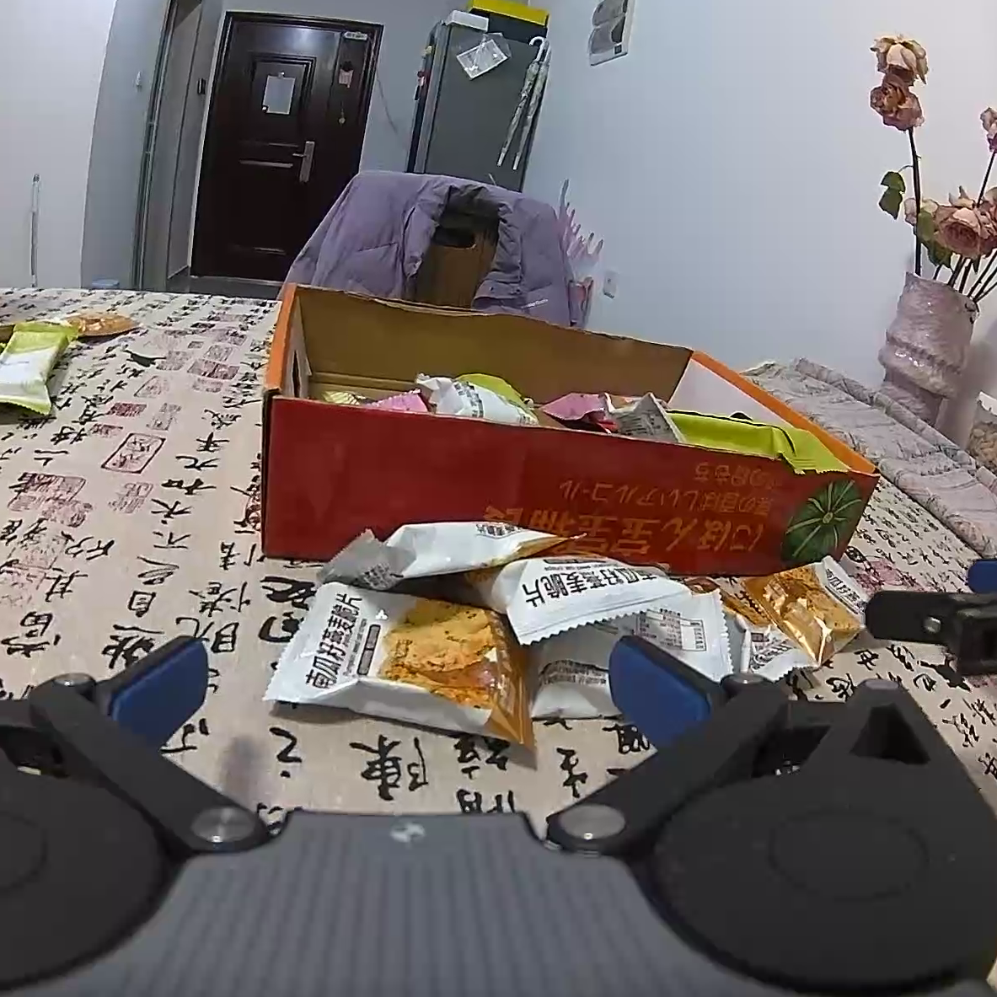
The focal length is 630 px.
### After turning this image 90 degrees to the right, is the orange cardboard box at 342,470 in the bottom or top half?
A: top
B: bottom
A

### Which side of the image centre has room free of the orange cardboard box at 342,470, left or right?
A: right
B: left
A

